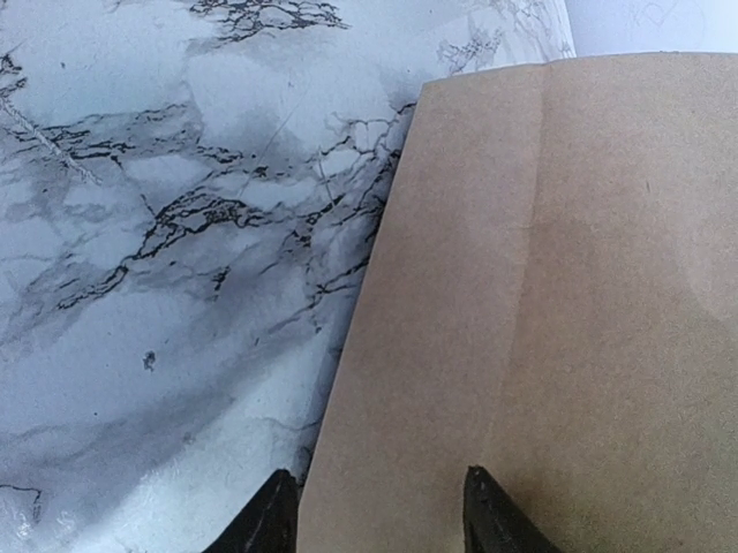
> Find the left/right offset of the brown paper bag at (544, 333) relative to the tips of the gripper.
42 mm right
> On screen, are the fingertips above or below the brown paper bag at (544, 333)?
below
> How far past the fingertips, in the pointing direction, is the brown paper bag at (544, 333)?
16 mm
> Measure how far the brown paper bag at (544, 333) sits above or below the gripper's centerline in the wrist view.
37 mm up
